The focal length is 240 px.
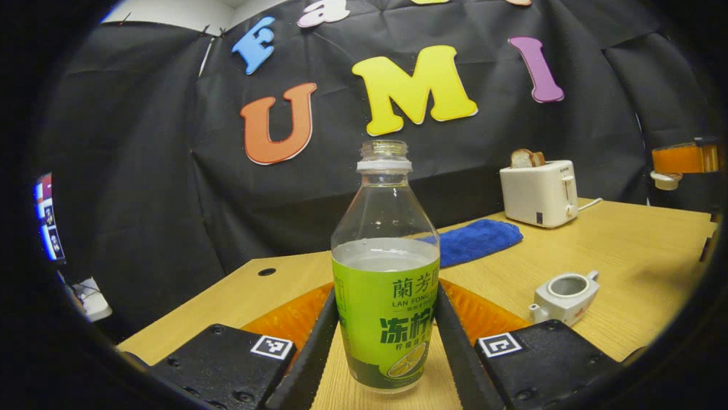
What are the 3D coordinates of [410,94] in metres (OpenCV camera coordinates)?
(0.125, -0.351, 0.570)

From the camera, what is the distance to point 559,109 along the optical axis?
0.482 metres

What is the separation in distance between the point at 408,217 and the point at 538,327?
8.6 cm

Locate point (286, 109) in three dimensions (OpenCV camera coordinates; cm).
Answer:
(-25.4, -33.9, 65.1)

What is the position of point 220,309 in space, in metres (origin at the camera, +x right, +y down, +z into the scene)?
(-0.281, 0.234, 0.341)

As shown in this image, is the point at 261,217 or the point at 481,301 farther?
the point at 261,217

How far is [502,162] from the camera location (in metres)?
0.571

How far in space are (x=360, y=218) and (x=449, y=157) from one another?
0.548 metres

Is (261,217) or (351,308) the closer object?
(351,308)

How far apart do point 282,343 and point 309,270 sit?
476 millimetres

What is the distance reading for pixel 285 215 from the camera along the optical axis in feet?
2.234

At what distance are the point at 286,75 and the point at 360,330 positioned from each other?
82.8cm

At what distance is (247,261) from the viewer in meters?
0.722

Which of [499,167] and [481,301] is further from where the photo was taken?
[499,167]

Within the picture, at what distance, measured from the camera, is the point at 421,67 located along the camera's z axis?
0.549 m

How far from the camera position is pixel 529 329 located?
63 millimetres

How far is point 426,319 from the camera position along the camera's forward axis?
107 mm

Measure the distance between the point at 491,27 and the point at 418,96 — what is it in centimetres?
51.5

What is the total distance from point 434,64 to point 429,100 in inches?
5.68

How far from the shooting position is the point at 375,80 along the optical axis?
580 mm

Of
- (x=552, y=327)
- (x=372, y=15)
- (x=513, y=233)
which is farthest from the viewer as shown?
(x=372, y=15)

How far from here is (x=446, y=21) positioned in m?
0.518

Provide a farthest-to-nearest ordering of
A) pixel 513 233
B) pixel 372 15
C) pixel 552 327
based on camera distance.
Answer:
1. pixel 372 15
2. pixel 513 233
3. pixel 552 327
